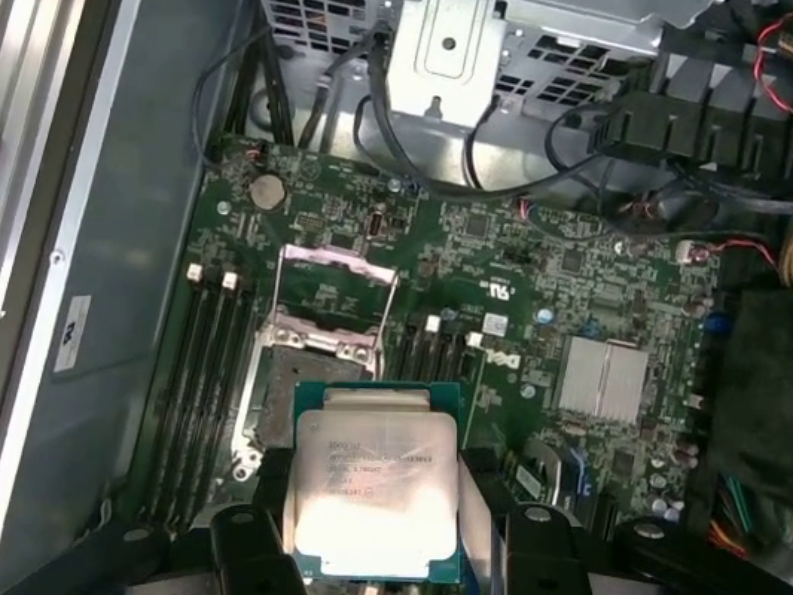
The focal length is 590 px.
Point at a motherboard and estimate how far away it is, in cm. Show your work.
Position in the image: (564, 322)
Edge pixels: (167, 324), (691, 443)
Apparent span = √((691 - 167)² + (443 - 324)²) = 537 px
True span ≈ 30.7 cm
Depth = focal length × true span / apparent span = 590 × 30.7 / 537 = 33.7 cm
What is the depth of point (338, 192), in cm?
34.6
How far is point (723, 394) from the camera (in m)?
0.304
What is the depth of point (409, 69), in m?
0.267
